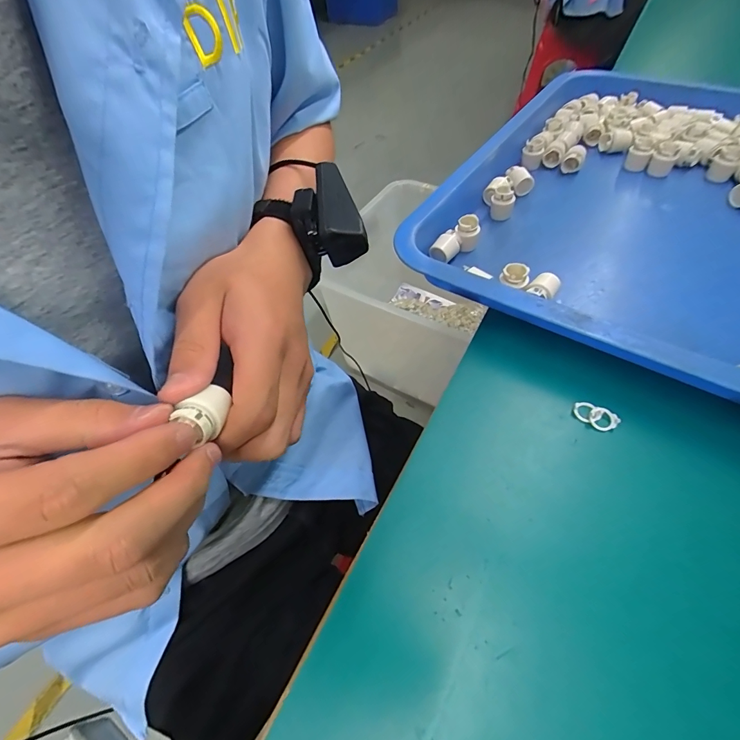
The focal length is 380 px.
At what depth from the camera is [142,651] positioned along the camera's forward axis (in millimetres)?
318

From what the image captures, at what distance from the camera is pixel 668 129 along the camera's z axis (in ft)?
1.364

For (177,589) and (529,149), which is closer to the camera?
(177,589)

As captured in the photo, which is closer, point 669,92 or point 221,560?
point 221,560

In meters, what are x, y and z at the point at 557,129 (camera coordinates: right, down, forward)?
(0.214, -0.274, 0.433)

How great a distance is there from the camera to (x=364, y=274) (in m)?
1.403

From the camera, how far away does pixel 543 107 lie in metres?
0.447

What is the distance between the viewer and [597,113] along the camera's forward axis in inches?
17.78

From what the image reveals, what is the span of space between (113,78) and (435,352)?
87.5cm

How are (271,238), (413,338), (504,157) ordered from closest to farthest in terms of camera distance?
(271,238) → (504,157) → (413,338)

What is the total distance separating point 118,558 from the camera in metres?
0.120

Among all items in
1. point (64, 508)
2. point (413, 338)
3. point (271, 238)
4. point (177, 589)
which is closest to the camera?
point (64, 508)

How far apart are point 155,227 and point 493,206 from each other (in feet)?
1.047

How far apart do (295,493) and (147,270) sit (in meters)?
0.256

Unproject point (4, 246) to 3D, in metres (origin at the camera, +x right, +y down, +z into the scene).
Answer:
(-0.134, -0.045, 0.139)

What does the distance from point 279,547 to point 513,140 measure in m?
0.475

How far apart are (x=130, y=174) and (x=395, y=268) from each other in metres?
1.228

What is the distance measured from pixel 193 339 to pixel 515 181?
1.154ft

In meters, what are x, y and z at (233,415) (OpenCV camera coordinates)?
(-0.061, 0.020, 0.170)

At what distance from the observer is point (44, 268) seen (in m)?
0.149

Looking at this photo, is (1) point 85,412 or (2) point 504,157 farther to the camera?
(2) point 504,157

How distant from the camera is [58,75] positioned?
0.121m

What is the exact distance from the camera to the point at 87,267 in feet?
0.523
